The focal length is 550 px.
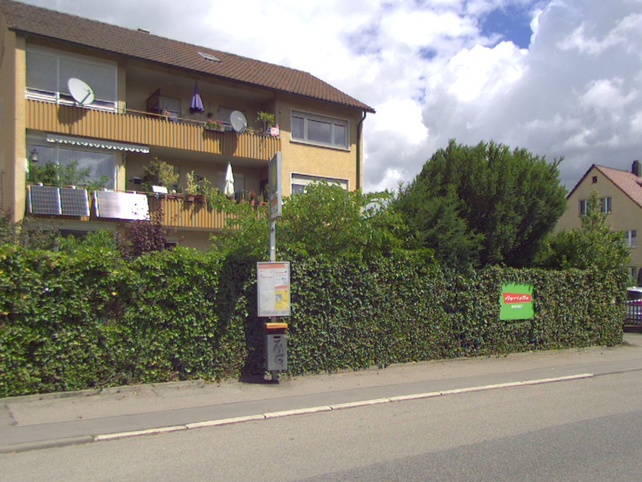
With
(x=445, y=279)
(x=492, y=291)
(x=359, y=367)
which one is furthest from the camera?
(x=492, y=291)

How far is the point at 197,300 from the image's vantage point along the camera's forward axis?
836cm

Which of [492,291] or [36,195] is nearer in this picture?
[492,291]

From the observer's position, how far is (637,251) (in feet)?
142

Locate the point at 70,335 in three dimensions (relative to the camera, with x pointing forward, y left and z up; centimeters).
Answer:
(732, 345, -124)

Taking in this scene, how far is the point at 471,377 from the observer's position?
9264 mm

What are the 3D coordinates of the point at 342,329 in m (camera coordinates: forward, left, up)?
(9.78, -0.39, -1.53)

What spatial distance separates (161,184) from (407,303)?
1186 centimetres

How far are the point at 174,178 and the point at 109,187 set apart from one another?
3.28m

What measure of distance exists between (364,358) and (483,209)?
4.37 m

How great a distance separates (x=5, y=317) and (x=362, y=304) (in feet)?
18.9

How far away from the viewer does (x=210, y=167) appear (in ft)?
74.3

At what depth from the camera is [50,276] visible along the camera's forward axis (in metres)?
7.13

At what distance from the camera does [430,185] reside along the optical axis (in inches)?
475

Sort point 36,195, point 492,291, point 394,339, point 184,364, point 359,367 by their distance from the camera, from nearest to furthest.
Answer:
1. point 184,364
2. point 359,367
3. point 394,339
4. point 492,291
5. point 36,195

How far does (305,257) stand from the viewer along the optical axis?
954 centimetres

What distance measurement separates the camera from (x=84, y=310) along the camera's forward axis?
744 cm

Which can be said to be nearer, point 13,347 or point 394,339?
point 13,347

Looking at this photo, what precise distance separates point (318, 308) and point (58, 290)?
425cm

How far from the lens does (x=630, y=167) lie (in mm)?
49765

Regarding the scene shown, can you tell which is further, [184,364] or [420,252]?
[420,252]

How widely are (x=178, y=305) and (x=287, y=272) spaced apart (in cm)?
194

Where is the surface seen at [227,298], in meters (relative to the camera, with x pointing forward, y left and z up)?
(8.61, 1.49, -0.88)
